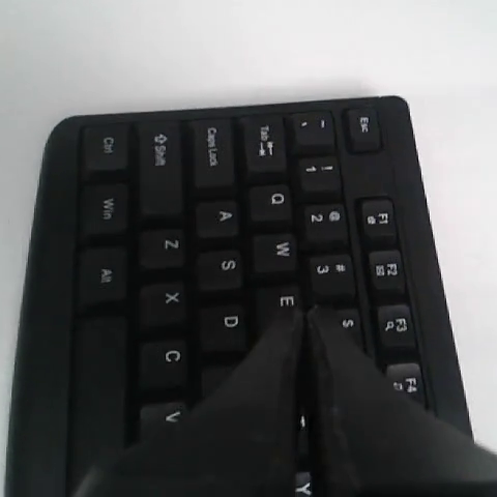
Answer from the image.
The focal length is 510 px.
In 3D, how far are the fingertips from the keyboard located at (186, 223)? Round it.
8 cm
